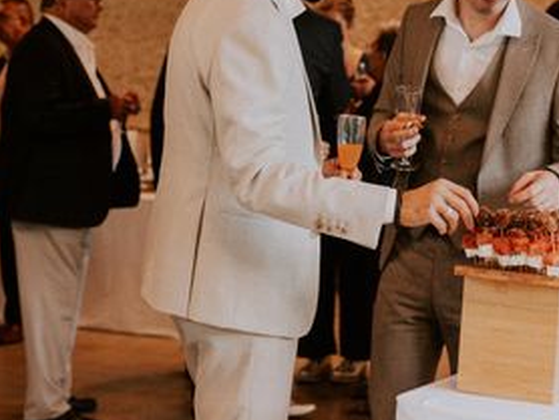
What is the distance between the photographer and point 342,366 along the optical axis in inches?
247

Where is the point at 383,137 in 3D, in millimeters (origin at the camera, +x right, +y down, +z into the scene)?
(209, -146, 2661)

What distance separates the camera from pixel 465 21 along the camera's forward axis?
2.89 meters

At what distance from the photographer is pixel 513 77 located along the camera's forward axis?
278 cm

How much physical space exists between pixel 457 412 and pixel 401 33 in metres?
1.17

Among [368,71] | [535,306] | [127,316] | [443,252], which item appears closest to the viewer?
[535,306]

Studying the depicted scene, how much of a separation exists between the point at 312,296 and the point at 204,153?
354 millimetres

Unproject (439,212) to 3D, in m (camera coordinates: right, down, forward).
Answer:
(0.28, 0.00, 2.29)

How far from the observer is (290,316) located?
8.31 feet

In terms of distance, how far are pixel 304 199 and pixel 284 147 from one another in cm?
14

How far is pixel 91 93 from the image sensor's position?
5.27 m

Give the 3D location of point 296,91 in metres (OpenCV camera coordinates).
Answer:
(0.03, -0.23, 2.51)

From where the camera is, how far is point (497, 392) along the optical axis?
7.30 ft

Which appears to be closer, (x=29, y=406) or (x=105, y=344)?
(x=29, y=406)

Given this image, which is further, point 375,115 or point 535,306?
point 375,115

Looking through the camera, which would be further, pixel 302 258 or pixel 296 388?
pixel 296 388

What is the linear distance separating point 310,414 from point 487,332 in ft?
11.2

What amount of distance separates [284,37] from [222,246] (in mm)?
409

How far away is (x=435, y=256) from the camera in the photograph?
2.84 meters

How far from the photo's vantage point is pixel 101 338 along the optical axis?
23.9 feet

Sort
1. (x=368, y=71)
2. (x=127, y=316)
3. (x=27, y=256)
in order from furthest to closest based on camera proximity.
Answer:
(x=127, y=316), (x=368, y=71), (x=27, y=256)

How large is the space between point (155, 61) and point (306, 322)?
8.50m

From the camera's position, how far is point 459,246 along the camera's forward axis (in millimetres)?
2756
